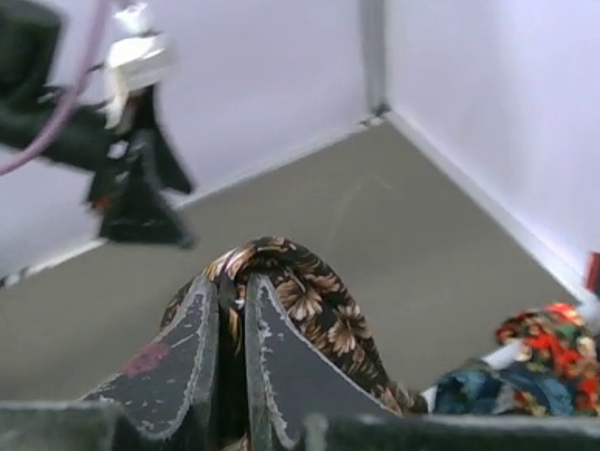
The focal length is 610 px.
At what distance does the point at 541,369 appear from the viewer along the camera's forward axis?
0.578 m

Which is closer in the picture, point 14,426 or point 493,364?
point 14,426

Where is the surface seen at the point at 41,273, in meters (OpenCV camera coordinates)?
(-0.386, 0.072, 0.879)

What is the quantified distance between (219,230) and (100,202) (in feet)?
1.315

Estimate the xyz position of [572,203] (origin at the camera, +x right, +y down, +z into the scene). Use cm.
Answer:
(32.0, -2.6, 73.7)

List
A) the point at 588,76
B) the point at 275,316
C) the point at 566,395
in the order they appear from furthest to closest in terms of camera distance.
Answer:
the point at 588,76 → the point at 566,395 → the point at 275,316

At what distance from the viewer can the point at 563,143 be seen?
70.7 cm

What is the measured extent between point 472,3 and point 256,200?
0.404 metres

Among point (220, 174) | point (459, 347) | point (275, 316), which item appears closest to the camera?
point (275, 316)

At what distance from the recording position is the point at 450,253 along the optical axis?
818 mm

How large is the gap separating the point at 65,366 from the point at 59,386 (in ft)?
0.092

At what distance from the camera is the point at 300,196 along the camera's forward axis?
92.2cm

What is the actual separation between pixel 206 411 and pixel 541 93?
71.1 cm

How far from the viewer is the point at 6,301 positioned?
0.849 m

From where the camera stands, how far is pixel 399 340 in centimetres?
73.9

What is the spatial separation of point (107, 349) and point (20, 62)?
1.483 ft

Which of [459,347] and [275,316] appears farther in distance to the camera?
[459,347]

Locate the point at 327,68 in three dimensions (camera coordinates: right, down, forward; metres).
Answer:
(0.044, -0.254, 0.983)

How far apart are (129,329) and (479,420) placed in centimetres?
80.2

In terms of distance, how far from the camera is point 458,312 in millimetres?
756

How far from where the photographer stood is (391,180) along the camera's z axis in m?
0.923

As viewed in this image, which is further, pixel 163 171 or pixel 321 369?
pixel 163 171

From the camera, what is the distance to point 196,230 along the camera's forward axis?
0.900 metres
